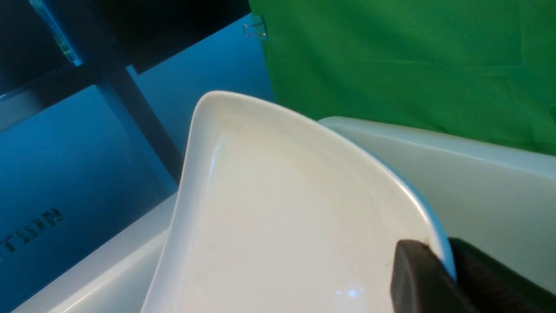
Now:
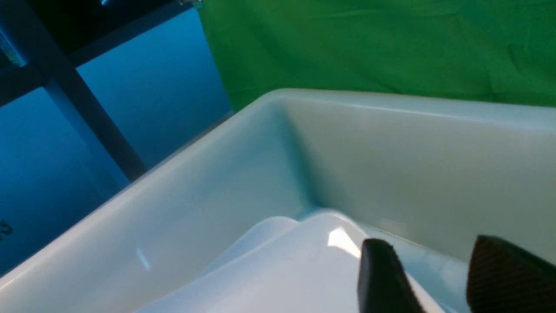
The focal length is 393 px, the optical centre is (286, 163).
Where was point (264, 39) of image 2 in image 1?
[322, 73]
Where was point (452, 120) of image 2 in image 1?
[497, 168]
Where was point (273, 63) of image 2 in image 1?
[328, 94]
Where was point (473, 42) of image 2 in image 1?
[519, 100]
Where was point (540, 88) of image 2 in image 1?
out of view
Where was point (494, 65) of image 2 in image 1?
[538, 122]
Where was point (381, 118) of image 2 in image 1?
[430, 157]
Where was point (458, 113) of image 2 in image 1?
[502, 162]
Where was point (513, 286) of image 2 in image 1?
on the gripper
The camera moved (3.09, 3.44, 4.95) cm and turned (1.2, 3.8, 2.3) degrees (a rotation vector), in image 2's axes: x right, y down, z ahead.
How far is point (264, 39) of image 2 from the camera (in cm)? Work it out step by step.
Same point in image 1: (322, 73)
Lens distortion: small
With the camera's turn undone = (322, 73) rotated by (-1.2, -3.8, -2.3) degrees = (292, 81)
Parallax in y = 81 − 39 = 42 px
Pixels from centre = 81 − 163 = -82 px
Depth = (focal length × move down − pixels from centre × move ahead) / parallax = (393 × 3.44 − (-82) × 4.95) / 42 = (1351.92 − (-405.9)) / 42 = 1757.82 / 42 = 41.9 cm
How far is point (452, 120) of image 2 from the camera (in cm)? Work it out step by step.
Same point in image 1: (497, 168)
Lens distortion: small
With the camera's turn undone = (497, 168) rotated by (-1.2, -3.8, -2.3) degrees = (465, 168)
Parallax in y = 168 − 120 = 48 px
Pixels from centre = 168 − 163 = 5 px
Depth = (focal length × move down − pixels from centre × move ahead) / parallax = (393 × 3.44 − 5 × 4.95) / 48 = (1351.92 − 24.75) / 48 = 1327.17 / 48 = 27.6 cm
